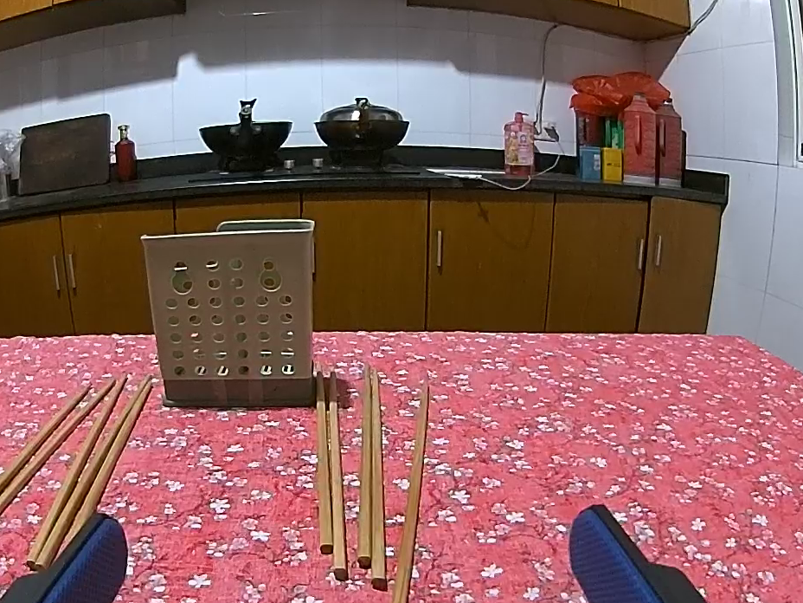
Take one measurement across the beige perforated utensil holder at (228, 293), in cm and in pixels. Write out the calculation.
Physical size ≈ 12.9 cm
Edge pixels: (152, 316), (311, 312)
Size in pixels = √((311 − 152)² + (316 − 312)²) = 159 px
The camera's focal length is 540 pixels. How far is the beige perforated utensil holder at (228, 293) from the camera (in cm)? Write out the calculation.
Distance = focal length × physical size / size in pixels = 540 × 12.9 / 159 = 43.8 cm
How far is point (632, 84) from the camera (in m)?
1.763
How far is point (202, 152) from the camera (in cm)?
194.3
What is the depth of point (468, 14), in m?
1.821
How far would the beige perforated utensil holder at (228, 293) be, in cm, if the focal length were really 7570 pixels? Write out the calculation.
Distance = focal length × physical size / size in pixels = 7570 × 12.9 / 159 = 614.2 cm
